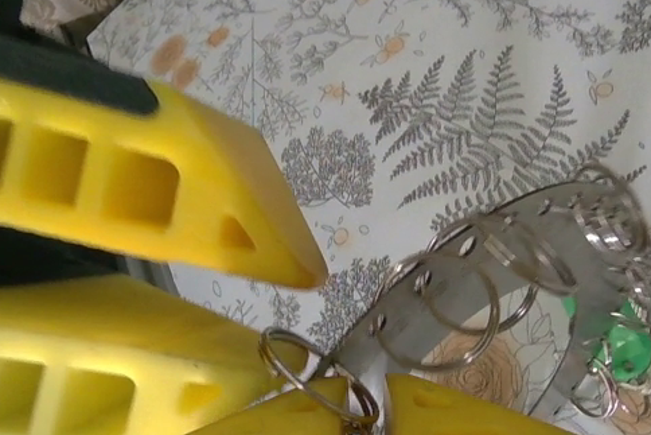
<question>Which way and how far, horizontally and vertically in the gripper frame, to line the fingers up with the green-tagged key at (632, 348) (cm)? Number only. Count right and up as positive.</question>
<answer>(9.5, -5.2)</answer>
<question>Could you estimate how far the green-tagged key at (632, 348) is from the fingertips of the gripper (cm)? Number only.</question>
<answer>13.1</answer>
